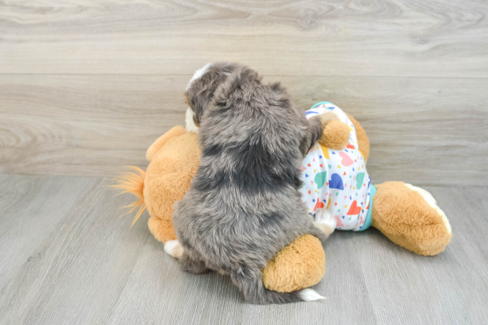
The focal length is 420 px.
- How far does the fluffy grey puppy seen at (244, 180) lie from the point of view of this shot, in cm? Digits only.
= 45.7
